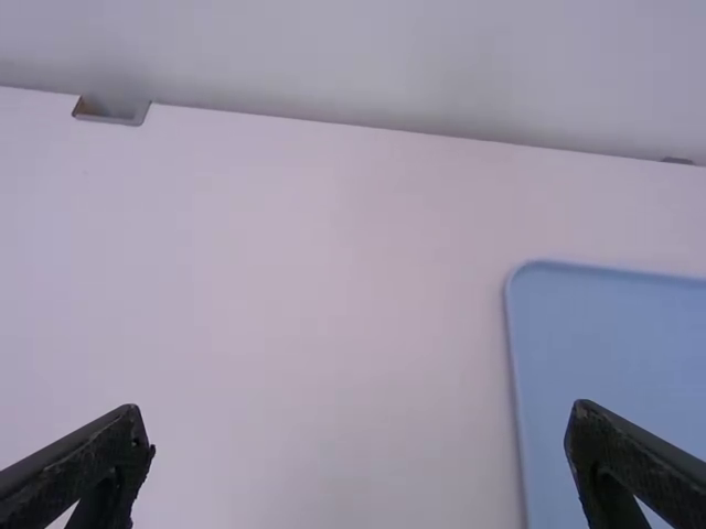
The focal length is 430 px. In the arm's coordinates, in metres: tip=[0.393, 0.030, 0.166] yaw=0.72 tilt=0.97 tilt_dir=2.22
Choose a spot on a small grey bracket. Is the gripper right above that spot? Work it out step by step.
Small grey bracket: at (89, 109)
Going straight down, the gripper lands at: (327, 483)
Error right in the picture ~ -0.236 m
Error up in the picture ~ 0.320 m
Picture right, in the arm's axes = (cos(yaw), sin(yaw)) = (cos(0.72), sin(0.72)) = (0.752, 0.659)
Picture up, in the arm's axes = (-sin(yaw), cos(yaw)) = (-0.659, 0.752)
Move = error right * picture right + error up * picture up = -0.236 * (0.752, 0.659) + 0.320 * (-0.659, 0.752) = (-0.388, 0.085) m
Target = tip + move = (0.393, 0.030) + (-0.388, 0.085) = (0.005, 0.115) m
Length of the move = sqrt((-0.388)**2 + 0.085**2) = 0.397 m
Lined up (within 0.02 m)? 0.397 >= 0.02, so no
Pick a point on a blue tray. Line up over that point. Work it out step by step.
Blue tray: at (613, 338)
Going straight down, the gripper lands at: (327, 483)
Error right in the picture ~ 0.220 m
Error up in the picture ~ 0.101 m
Picture right, in the arm's axes = (cos(yaw), sin(yaw)) = (cos(0.72), sin(0.72)) = (0.752, 0.659)
Picture up, in the arm's axes = (-sin(yaw), cos(yaw)) = (-0.659, 0.752)
Move = error right * picture right + error up * picture up = 0.220 * (0.752, 0.659) + 0.101 * (-0.659, 0.752) = (0.099, 0.221) m
Target = tip + move = (0.393, 0.030) + (0.099, 0.221) = (0.492, 0.251) m
Length of the move = sqrt(0.099**2 + 0.221**2) = 0.242 m
Already lined up (within 0.02 m)? 0.242 >= 0.02, so no
